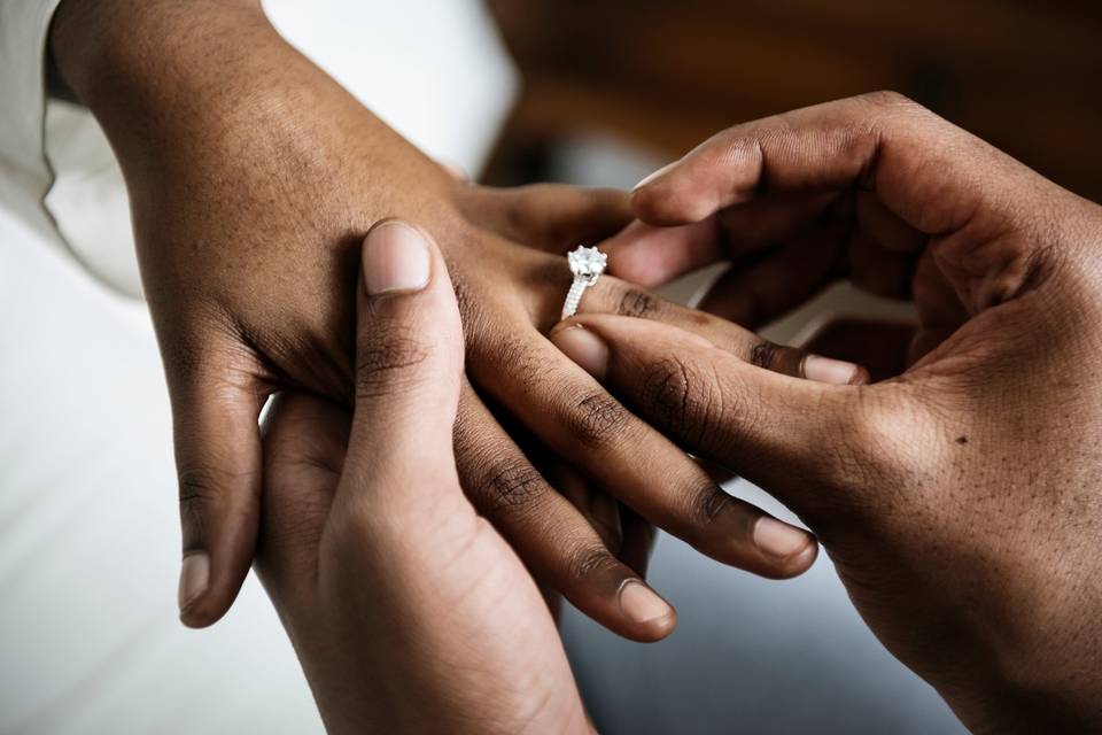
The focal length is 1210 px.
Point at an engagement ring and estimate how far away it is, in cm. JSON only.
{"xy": [582, 275], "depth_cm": 30.3}
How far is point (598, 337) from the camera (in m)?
0.289
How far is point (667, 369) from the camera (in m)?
0.278
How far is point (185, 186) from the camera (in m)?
0.297
